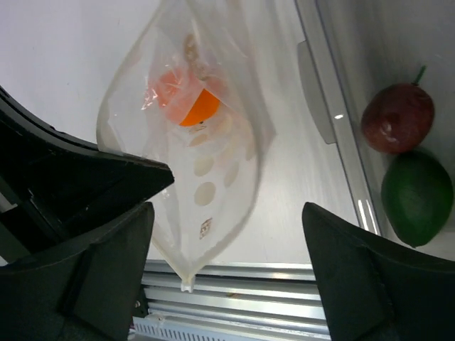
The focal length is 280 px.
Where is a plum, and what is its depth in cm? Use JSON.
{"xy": [397, 118], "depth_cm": 23.7}
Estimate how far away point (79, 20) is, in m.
0.450
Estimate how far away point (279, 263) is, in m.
0.390
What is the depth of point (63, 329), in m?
0.071
